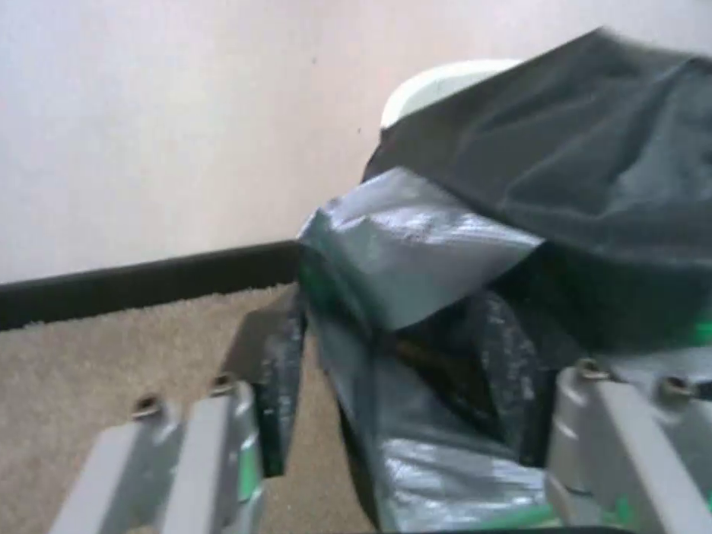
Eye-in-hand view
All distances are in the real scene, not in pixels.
* **pixel x=286, y=84 distance from pixel x=158, y=65:** 14cm
* **pixel x=236, y=236 distance from pixel x=198, y=200:** 6cm
* **pixel x=80, y=303 distance from pixel x=267, y=280:** 24cm
* **which nearer pixel x=80, y=303 or pixel x=158, y=65:** pixel x=158, y=65
* **pixel x=267, y=280 camera depth:** 54cm
